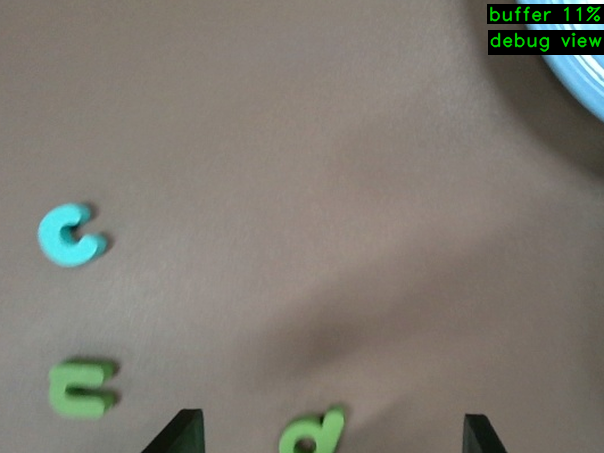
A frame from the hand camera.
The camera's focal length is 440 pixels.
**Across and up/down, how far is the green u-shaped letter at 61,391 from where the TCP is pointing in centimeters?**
left 12.2, up 0.5

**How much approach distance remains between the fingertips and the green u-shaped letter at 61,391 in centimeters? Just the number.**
2.9

